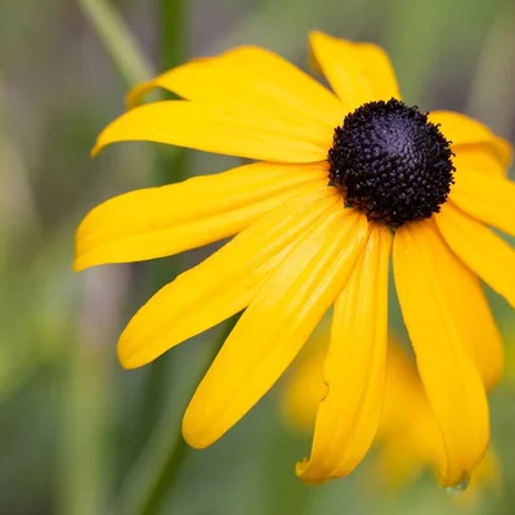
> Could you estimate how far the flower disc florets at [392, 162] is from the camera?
20.1 centimeters.
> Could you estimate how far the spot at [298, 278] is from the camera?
19.2 centimeters.
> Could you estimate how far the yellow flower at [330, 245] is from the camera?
19.6 centimeters.
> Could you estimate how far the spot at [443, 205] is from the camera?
20.7 centimeters.
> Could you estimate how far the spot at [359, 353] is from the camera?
19.1 centimeters.
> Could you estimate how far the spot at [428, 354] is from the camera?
19.4 centimeters.
